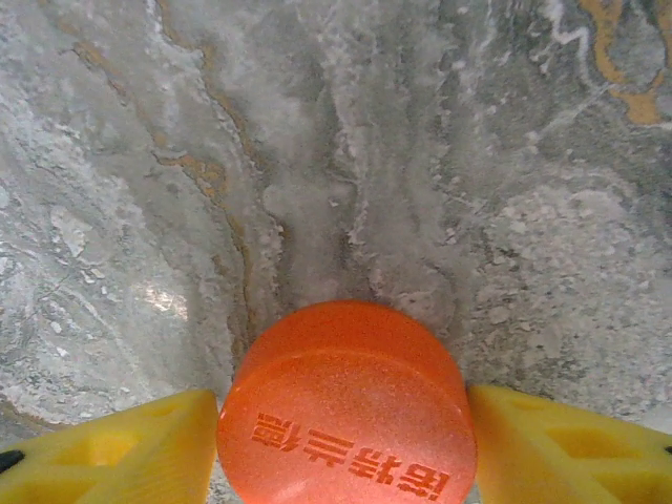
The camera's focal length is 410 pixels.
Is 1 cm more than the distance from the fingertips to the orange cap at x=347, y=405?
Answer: No
